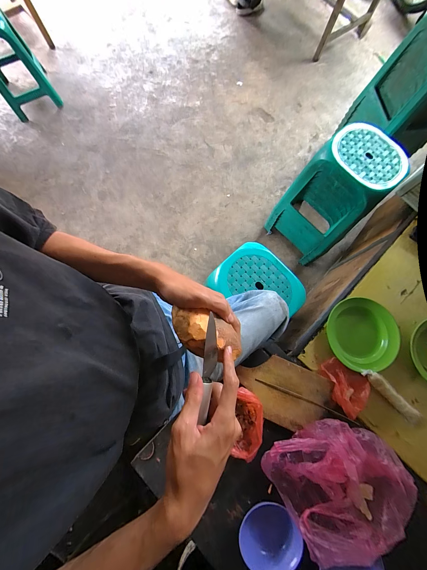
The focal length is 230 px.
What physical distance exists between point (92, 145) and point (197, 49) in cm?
126.1

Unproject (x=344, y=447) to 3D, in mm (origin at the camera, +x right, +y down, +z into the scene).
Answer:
(316, 391, 559)

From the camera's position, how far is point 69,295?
1.008ft

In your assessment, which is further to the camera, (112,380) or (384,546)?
(384,546)

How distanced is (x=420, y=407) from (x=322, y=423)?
1.081ft

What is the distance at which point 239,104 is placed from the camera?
1.85 metres

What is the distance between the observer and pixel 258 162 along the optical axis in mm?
1668

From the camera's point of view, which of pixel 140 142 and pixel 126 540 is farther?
pixel 140 142

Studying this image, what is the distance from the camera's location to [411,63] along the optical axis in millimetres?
1113

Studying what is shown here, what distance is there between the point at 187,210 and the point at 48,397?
1519 millimetres

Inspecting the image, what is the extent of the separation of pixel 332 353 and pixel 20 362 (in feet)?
2.40

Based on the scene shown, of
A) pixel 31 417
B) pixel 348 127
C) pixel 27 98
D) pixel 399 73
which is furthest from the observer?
pixel 27 98

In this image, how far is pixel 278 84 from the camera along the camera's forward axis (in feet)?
6.28

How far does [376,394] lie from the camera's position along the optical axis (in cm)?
69.9

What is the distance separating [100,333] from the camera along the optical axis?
332 mm

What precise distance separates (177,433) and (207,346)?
0.328 feet

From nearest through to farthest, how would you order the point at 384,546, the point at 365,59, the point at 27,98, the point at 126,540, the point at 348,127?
the point at 126,540, the point at 384,546, the point at 348,127, the point at 27,98, the point at 365,59

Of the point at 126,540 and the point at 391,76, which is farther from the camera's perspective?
the point at 391,76

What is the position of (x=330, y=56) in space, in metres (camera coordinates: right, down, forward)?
(0.980, -1.919, 1.948)

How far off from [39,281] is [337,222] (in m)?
1.15

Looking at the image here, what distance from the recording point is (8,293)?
0.23m

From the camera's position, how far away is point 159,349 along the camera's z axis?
0.44m

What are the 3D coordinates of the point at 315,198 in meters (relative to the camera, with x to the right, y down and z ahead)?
(0.483, -0.410, 1.100)
